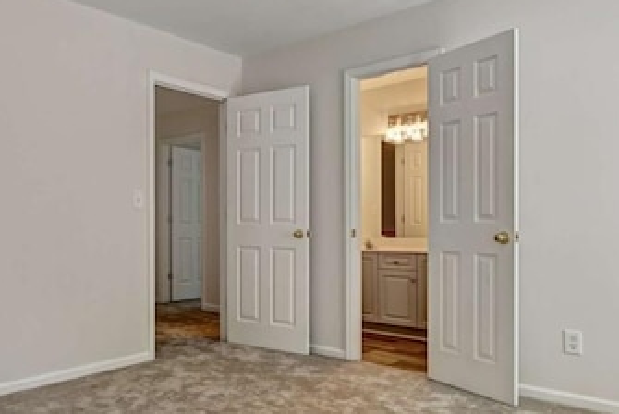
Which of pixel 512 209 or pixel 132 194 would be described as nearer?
pixel 512 209

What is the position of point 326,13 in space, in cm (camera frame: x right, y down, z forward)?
(9, -131, 364)

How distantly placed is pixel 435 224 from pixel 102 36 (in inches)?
99.0

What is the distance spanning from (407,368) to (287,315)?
96cm

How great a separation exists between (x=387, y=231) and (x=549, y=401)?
3.07 metres

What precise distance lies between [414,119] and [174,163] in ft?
10.3

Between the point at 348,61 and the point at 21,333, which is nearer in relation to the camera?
the point at 21,333

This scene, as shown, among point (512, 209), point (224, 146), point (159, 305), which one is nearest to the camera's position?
point (512, 209)

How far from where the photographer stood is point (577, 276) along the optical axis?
9.68ft

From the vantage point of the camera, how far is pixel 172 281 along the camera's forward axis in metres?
6.66

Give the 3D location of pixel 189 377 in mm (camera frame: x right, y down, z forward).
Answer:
(-772, 1086, 3227)

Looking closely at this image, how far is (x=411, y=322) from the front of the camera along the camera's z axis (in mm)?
5062

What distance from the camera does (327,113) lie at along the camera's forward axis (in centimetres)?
399

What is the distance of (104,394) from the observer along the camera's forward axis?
2851 millimetres

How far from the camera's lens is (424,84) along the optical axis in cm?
545

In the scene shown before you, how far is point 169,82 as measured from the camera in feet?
12.8

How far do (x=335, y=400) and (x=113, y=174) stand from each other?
206 centimetres

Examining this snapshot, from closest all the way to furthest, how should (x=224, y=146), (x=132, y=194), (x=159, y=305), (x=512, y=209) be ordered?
(x=512, y=209) < (x=132, y=194) < (x=224, y=146) < (x=159, y=305)

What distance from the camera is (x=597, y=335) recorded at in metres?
2.88

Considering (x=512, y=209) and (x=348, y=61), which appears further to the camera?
(x=348, y=61)

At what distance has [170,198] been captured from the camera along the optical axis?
6.75 meters

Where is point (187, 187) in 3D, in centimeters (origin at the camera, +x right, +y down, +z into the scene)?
(-169, -26, 704)

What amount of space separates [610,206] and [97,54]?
10.4 ft
